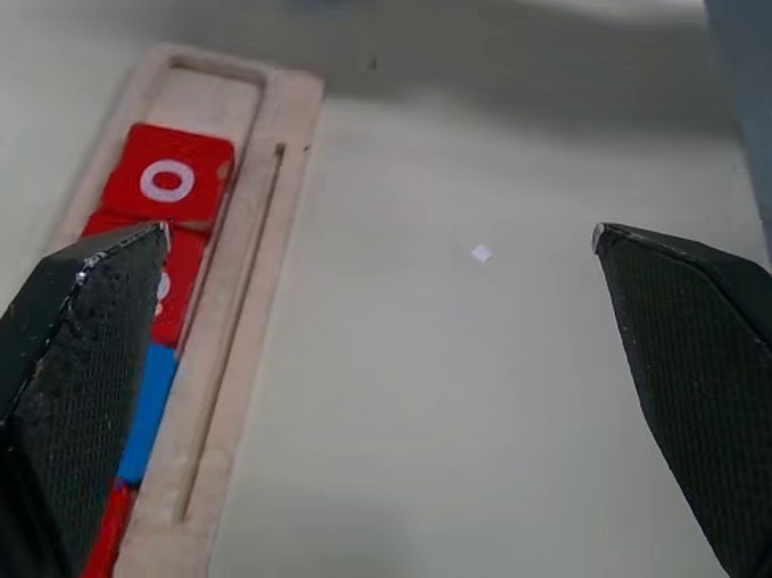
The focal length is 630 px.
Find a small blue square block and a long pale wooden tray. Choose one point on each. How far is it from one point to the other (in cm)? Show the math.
Small blue square block: at (161, 367), depth ≈ 14.9 cm
Long pale wooden tray: at (256, 105), depth ≈ 20.0 cm
Difference in the image plane ≈ 7.2 cm
Depth difference = 20.0 − 14.9 = 5.1 cm
Distance = √(difference in the image plane² + depth difference²) = √(7.2² + 5.1²) = 8.8 cm
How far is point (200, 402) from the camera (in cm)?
14.9
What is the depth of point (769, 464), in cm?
6.2
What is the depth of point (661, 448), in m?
0.084
